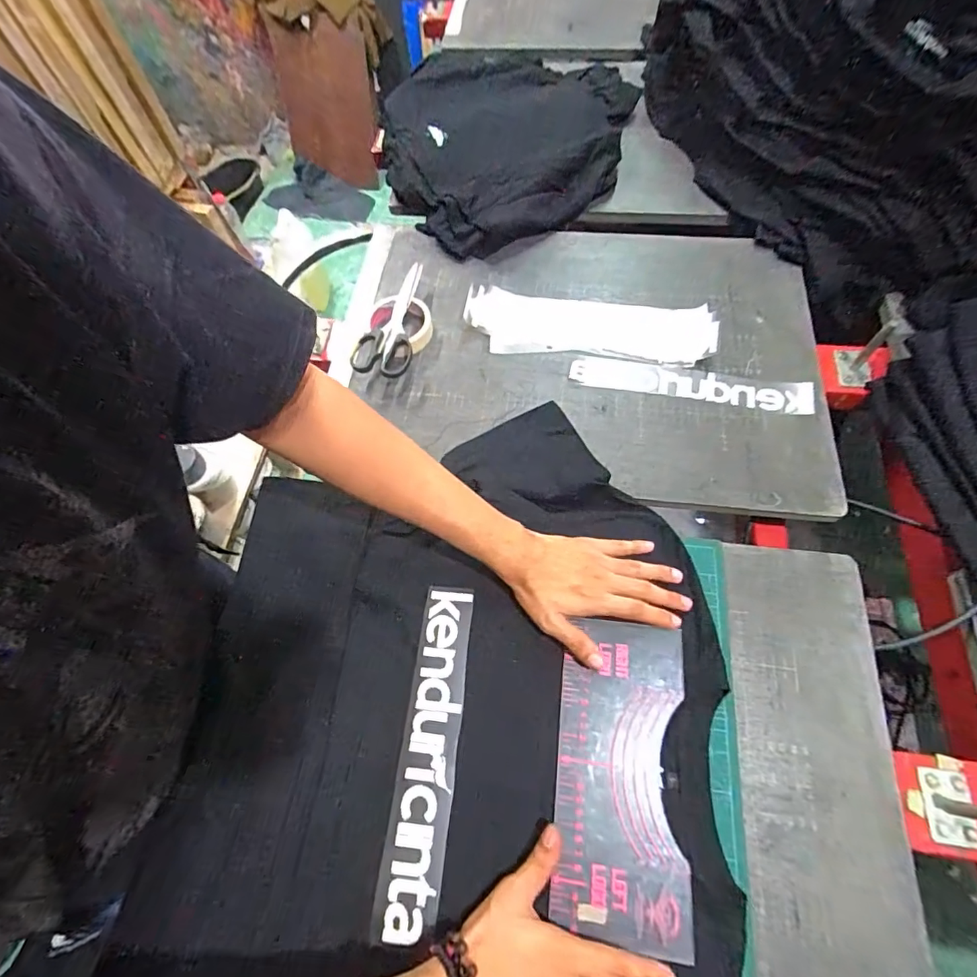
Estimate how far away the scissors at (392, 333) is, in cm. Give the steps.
Edge pixels: (418, 263), (368, 372)
True size across the view ≈ 16.6 cm
Apparent size = √((418 - 368)² + (372 - 263)²) = 120 px
Focal length ≈ 490 px
Distance from the camera = focal length × true size / apparent size = 490 × 16.6 / 120 = 67.8 cm
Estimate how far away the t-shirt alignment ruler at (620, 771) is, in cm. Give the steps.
Edge pixels: (622, 621), (622, 949)
True size across the view ≈ 29.7 cm
Apparent size = 949 - 621 = 328 px
Distance from the camera = focal length × true size / apparent size = 490 × 29.7 / 328 = 44.4 cm
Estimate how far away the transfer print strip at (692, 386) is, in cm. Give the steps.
Edge pixels: (569, 371), (816, 400)
True size across the view ≈ 32.2 cm
Apparent size = √((816 - 569)² + (400 - 371)²) = 249 px
Distance from the camera = focal length × true size / apparent size = 490 × 32.2 / 249 = 63.4 cm
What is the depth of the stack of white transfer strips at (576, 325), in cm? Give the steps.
Edge pixels: (463, 318), (718, 339)
True size across the view ≈ 34.8 cm
Apparent size = √((718 - 463)² + (339 - 318)²) = 256 px
Distance from the camera = focal length × true size / apparent size = 490 × 34.8 / 256 = 66.6 cm
